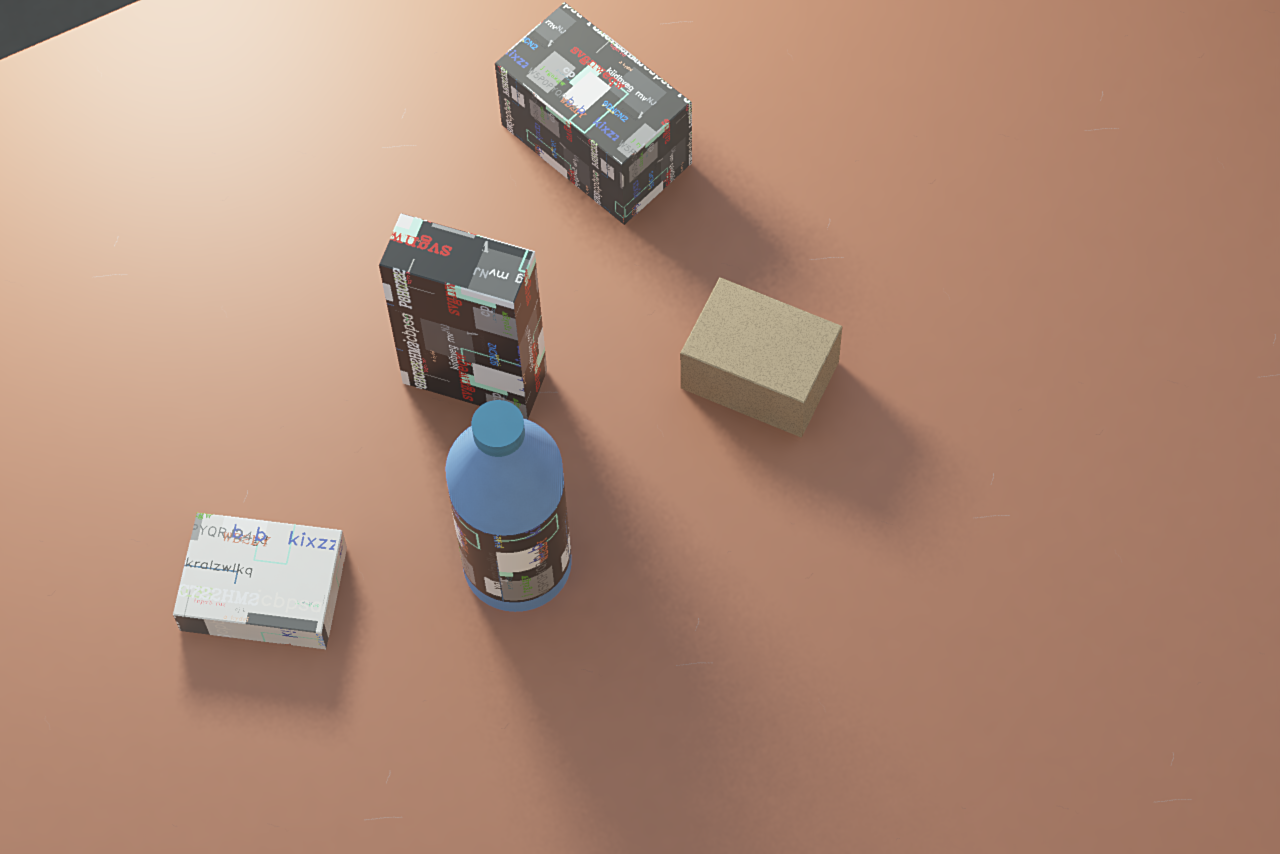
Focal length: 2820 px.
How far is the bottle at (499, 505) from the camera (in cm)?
165.7
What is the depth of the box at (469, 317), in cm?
185.2
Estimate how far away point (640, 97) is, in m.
1.847
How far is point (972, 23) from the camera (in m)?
1.961
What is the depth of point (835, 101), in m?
1.934
